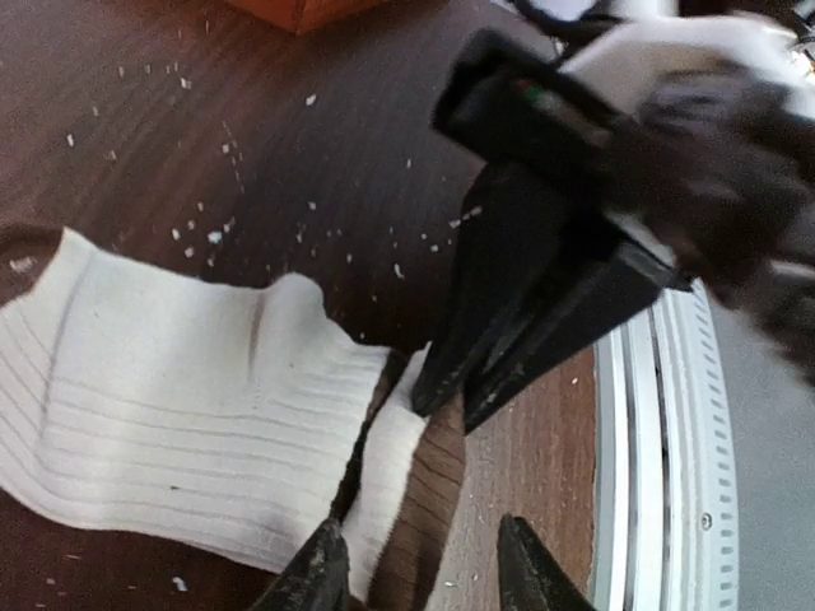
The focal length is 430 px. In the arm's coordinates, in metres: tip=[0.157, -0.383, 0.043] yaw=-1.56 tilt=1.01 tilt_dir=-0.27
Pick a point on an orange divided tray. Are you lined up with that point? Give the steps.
Orange divided tray: pixel (296, 15)
Going straight down, the gripper lands at: (400, 536)
Gap right in the picture ~ -0.078 m
Gap up in the picture ~ 0.266 m
Picture right, in the arm's axes = (cos(yaw), sin(yaw)) = (cos(-1.56), sin(-1.56)) = (0.011, -1.000)
Picture up, in the arm's axes = (-sin(yaw), cos(yaw)) = (1.000, 0.011)
Move = gap right * picture right + gap up * picture up = -0.078 * (0.011, -1.000) + 0.266 * (1.000, 0.011) = (0.265, 0.081) m
Target = tip + move = (0.157, -0.383) + (0.265, 0.081) = (0.422, -0.302) m
Length of the move = sqrt(0.265**2 + 0.081**2) = 0.277 m
Lined up (within 0.02 m)? 0.277 >= 0.02, so no
